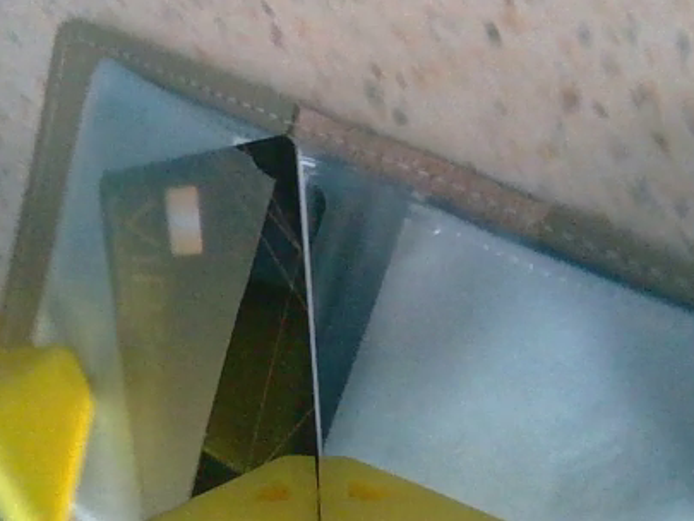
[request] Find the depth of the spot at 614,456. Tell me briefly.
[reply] Depth: 3.9 inches.
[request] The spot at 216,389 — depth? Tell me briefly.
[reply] I'd say 4.9 inches.
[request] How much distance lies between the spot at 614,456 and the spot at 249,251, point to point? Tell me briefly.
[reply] Estimated: 2.6 inches.
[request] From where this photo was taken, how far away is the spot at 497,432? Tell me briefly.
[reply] 4.1 inches, roughly.
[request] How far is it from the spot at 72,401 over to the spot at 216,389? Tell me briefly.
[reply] Looks like 1.1 inches.
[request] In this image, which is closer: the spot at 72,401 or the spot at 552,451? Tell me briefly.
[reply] Closer: the spot at 552,451
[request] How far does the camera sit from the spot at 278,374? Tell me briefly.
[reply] That's 4.6 inches.
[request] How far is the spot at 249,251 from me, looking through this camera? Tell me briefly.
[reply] It's roughly 4.6 inches from the lens.
